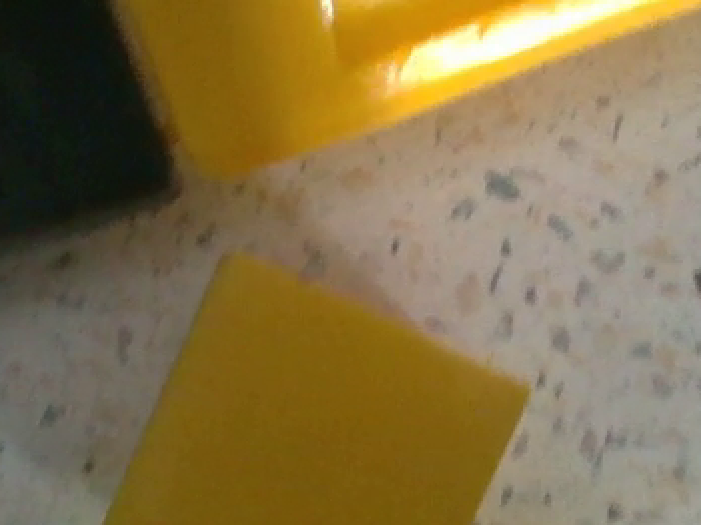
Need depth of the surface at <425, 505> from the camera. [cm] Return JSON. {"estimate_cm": 7.2}
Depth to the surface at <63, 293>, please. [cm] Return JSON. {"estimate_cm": 10.1}
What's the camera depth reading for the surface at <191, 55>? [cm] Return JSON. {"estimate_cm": 6.0}
